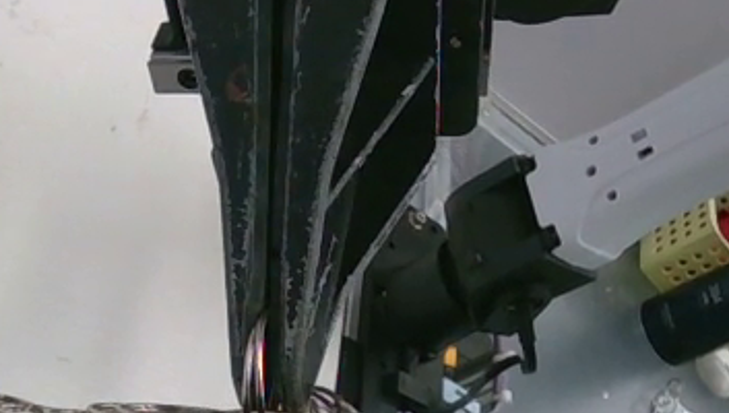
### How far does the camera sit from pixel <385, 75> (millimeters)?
around 186 mm

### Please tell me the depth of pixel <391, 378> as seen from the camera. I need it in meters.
around 0.572 m

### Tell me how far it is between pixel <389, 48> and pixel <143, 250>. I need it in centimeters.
around 33.9 cm

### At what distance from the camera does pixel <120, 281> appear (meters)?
around 0.474 m

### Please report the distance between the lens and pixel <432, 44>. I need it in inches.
around 7.6 in

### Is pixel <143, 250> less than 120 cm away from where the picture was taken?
yep

